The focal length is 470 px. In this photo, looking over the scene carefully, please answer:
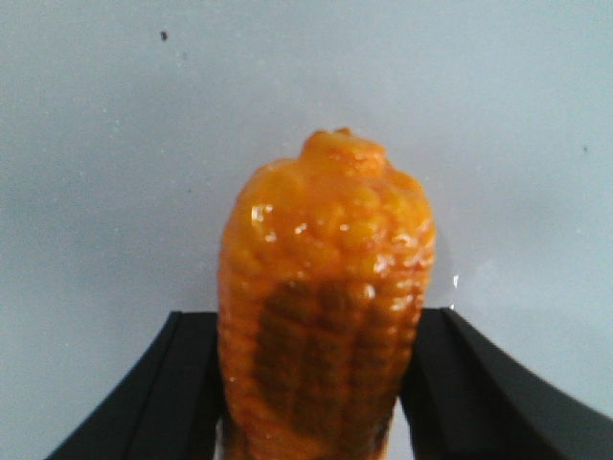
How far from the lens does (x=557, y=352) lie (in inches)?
5.24

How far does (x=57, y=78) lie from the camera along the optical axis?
0.120m

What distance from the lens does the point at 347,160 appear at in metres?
0.087

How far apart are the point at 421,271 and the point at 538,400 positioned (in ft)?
0.090

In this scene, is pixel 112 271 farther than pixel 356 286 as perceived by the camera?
Yes

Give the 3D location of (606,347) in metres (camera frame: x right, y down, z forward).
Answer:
(0.084, 0.036, 0.132)

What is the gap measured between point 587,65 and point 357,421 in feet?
0.321

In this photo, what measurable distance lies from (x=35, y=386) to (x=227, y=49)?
114mm

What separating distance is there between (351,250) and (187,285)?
0.067 metres

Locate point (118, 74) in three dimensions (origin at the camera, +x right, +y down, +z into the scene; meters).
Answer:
(-0.046, -0.036, 0.119)

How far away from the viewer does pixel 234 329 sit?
0.089 m

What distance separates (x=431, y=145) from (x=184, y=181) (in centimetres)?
6.5

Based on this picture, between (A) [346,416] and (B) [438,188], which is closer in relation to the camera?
(A) [346,416]

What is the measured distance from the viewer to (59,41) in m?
0.118

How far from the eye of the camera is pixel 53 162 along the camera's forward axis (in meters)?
0.126

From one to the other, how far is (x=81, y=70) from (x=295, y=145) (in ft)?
0.186

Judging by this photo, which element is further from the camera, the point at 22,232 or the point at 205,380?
the point at 22,232

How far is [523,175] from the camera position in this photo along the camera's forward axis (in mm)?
121

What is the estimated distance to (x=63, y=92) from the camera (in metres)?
0.121

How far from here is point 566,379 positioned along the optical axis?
135 mm

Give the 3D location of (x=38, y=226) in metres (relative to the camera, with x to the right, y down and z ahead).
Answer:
(-0.072, 0.002, 0.130)
